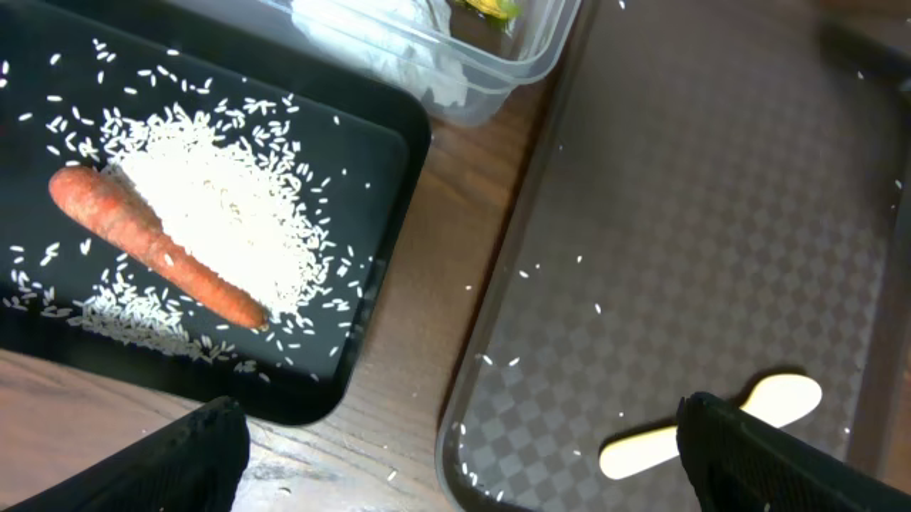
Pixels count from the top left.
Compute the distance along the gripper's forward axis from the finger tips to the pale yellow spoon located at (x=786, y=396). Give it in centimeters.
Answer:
Around 16.8 cm to go.
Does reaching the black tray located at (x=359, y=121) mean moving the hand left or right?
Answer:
Left, no doubt.
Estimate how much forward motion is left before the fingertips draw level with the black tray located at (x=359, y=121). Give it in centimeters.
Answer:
The black tray located at (x=359, y=121) is 22.2 cm ahead.
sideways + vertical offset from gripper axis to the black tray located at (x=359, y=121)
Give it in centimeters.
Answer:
In the tool frame, pointing the fingers straight at the black tray located at (x=359, y=121) calls for a shift of 6.1 cm to the left and 2.1 cm up.
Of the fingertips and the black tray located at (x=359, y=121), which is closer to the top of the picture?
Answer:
The black tray located at (x=359, y=121) is nearer the top of the picture than the fingertips.
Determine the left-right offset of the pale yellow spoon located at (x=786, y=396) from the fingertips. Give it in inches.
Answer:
Something like 8.8 in to the right.
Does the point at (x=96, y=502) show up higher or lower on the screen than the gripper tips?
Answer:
In the frame, the point at (x=96, y=502) appears lower than the gripper tips.
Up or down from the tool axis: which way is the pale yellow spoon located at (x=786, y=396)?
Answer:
For pointing at the pale yellow spoon located at (x=786, y=396), the required vertical shift in the gripper's frame is down.
